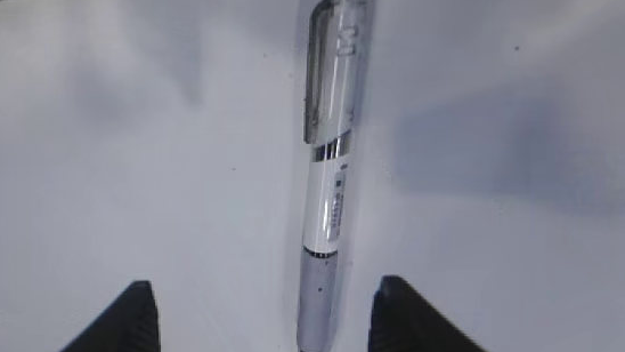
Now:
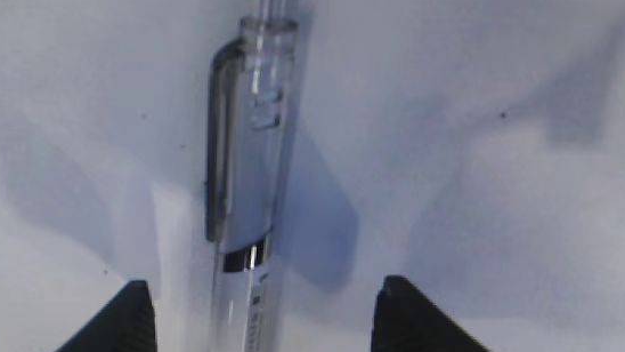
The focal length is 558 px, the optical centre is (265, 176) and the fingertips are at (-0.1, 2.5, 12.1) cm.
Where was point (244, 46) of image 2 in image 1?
[333, 0]
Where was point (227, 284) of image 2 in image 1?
[317, 170]
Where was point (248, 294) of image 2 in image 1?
[332, 178]
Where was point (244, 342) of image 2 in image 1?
[329, 215]
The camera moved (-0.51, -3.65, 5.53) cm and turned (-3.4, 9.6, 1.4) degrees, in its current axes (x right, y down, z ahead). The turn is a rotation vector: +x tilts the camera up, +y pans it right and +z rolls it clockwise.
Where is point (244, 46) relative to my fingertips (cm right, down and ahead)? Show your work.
Match in image 1: (333, 0)
Lens distortion: small
Without the rotation = (333, 0) rotated by (3.4, -9.6, -1.4) degrees = (235, -37)
Shift in y = -37 − 46 = -83 px
Pixels from centre = -37 − 176 = -213 px
Depth = (focal length × move down − pixels from centre × move ahead) ÷ shift = (558 × (-3.65) − (-213) × 5.53) ÷ (-83) = (-2036.7 − (-1177.89)) ÷ (-83) = -858.81 ÷ (-83) = 10.3 cm
Right of the camera = (x − centre x) × depth ÷ focal length = (244 − 265) × 10.3 ÷ 558 = -0.4 cm
Down from the camera = (y − centre y) × depth ÷ focal length = (46 − 176) × 10.3 ÷ 558 = -2.4 cm
From the fingertips = (right, down, depth) − fingertips = (-0.4, -2.4, 10.3) − (-0.1, 2.5, 12.1) = (-0.3, -4.9, -1.8) cm
Between the fingers? no
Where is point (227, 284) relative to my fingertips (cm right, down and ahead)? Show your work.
Match in image 1: (317, 170)
Lens distortion: small
Without the rotation = (317, 170) rotated by (3.4, -9.6, -1.4) degrees = (223, 137)
Shift in y = 137 − 284 = -147 px
Pixels from centre = 137 − 176 = -39 px
Depth = (focal length × move down − pixels from centre × move ahead) ÷ shift = (558 × (-3.65) − (-39) × 5.53) ÷ (-147) = (-2036.7 − (-215.67)) ÷ (-147) = -1821.03 ÷ (-147) = 12.4 cm
Right of the camera = (x − centre x) × depth ÷ focal length = (227 − 265) × 12.4 ÷ 558 = -0.8 cm
Down from the camera = (y − centre y) × depth ÷ focal length = (284 − 176) × 12.4 ÷ 558 = 2.4 cm
From the fingertips = (right, down, depth) − fingertips = (-0.8, 2.4, 12.4) − (-0.1, 2.5, 12.1) = (-0.7, -0.1, 0.3) cm
Between the fingers? yes
